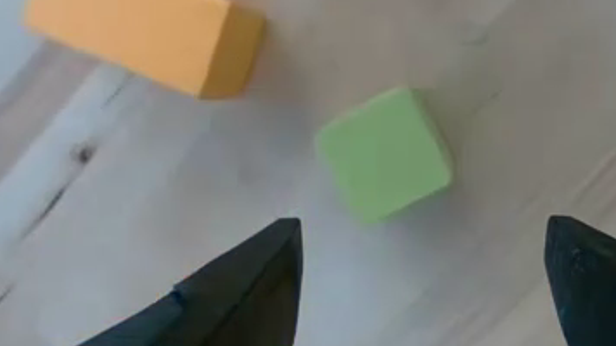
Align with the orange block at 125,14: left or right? left
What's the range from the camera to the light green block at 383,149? 15.3cm
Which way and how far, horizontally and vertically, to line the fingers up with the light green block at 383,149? left 1.0cm, up 0.3cm
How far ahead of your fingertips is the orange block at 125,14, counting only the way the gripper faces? 6.7cm
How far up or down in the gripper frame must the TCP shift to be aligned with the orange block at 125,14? up 3.7cm
